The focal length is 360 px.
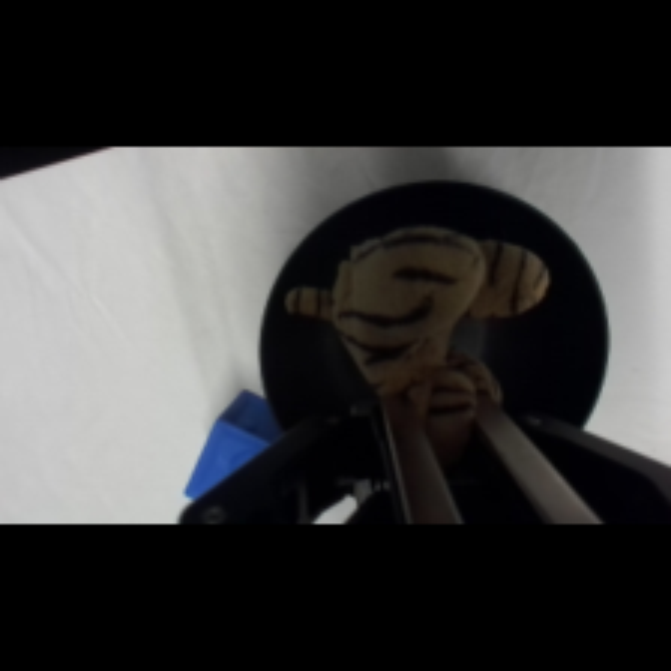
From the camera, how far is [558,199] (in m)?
0.224

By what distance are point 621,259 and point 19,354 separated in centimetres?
41.7

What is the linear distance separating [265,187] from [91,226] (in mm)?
122

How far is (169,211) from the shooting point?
0.240 meters

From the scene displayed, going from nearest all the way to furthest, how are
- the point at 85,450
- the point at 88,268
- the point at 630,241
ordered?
the point at 630,241, the point at 88,268, the point at 85,450

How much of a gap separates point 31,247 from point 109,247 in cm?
5.6

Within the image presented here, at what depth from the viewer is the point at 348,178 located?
0.229 meters

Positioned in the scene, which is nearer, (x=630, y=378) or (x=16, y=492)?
(x=630, y=378)

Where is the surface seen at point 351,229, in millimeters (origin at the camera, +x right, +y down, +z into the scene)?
(8, -57, 185)

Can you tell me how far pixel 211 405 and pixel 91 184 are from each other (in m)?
0.169

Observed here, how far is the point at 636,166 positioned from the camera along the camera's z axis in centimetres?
21.8

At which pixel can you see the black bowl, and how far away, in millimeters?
(576,322), 187 millimeters

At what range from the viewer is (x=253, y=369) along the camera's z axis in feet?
0.839

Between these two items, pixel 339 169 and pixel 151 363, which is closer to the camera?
pixel 339 169

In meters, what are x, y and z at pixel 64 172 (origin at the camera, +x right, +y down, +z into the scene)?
(-0.180, -0.111, 0.239)

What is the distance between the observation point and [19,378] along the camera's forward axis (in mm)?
268

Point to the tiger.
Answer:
(411,307)

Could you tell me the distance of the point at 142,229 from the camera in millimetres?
243

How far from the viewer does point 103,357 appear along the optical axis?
10.28 inches
